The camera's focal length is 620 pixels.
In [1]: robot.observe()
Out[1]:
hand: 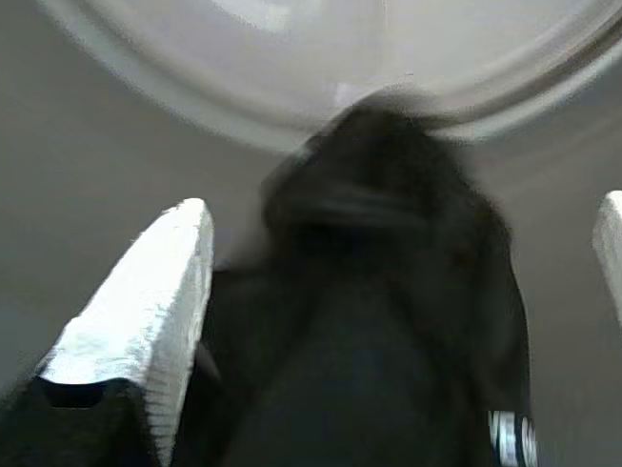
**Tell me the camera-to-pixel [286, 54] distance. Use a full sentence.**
Pixel [286, 54] lies at roughly 592mm from the camera.

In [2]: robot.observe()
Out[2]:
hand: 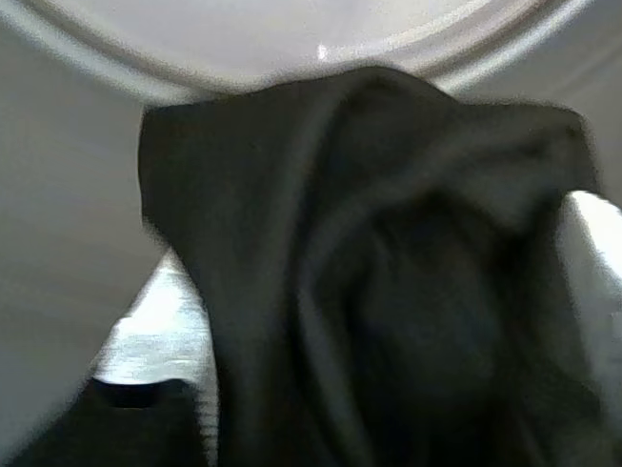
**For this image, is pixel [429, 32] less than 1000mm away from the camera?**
yes

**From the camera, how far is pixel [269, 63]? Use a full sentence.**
From where the picture was taken, pixel [269, 63] is about 537mm away.

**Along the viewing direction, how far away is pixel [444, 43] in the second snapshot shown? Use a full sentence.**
The estimated depth of pixel [444, 43] in the second snapshot shown from the camera is 547mm.

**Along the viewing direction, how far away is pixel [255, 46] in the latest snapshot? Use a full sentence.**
The camera sees pixel [255, 46] in the latest snapshot at a depth of 536mm.

